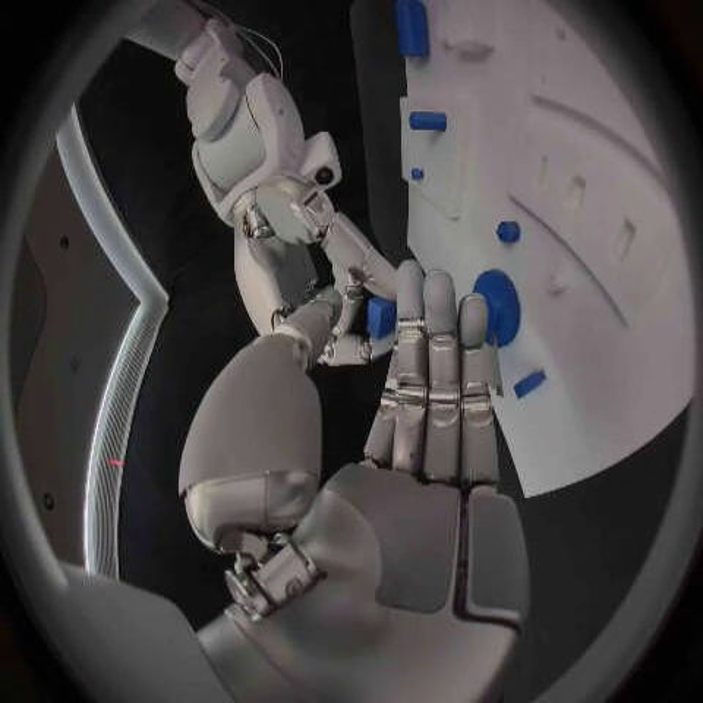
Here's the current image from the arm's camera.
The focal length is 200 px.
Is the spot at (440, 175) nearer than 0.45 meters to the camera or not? yes
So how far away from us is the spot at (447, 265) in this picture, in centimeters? around 25.5 centimeters
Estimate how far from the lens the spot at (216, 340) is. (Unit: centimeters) around 112.7 centimeters
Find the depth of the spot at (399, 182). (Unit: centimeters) around 36.2 centimeters
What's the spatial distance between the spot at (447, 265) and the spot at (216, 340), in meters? around 1.363 meters
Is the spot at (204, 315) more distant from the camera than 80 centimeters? yes
